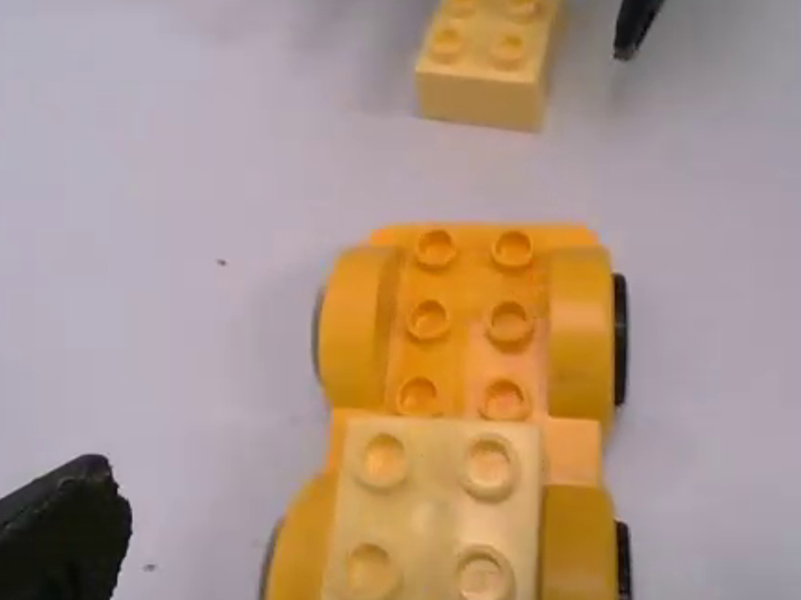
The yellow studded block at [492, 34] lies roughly 0.125 m from the fingertips.
